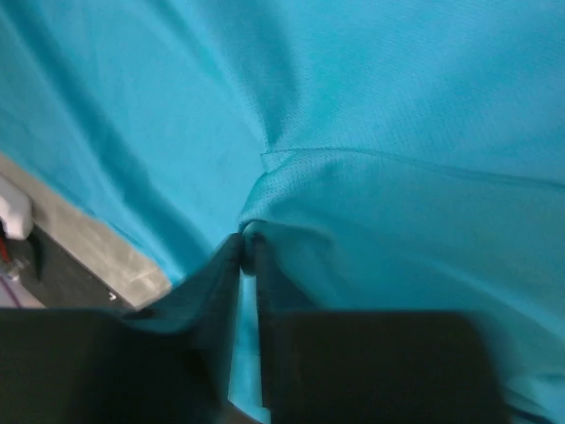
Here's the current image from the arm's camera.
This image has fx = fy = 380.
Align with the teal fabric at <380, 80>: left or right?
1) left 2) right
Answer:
2
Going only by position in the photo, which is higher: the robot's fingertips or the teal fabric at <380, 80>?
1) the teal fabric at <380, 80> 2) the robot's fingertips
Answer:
1
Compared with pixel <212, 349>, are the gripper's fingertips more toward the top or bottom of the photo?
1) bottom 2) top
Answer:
2
